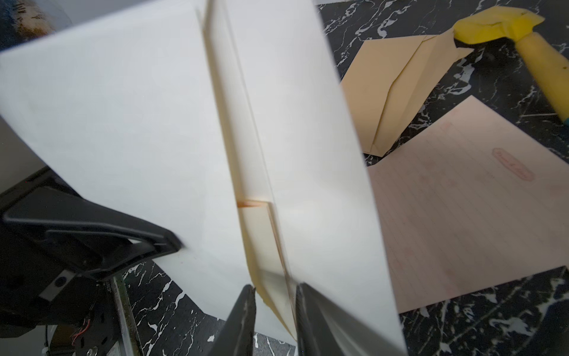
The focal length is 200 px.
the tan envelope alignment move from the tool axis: 16.8 centimeters to the right, then 6.7 centimeters up
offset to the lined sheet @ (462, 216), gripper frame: 17.2 centimeters to the right, then 2.3 centimeters down, then 9.1 centimeters forward
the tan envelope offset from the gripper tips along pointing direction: 24.1 centimeters
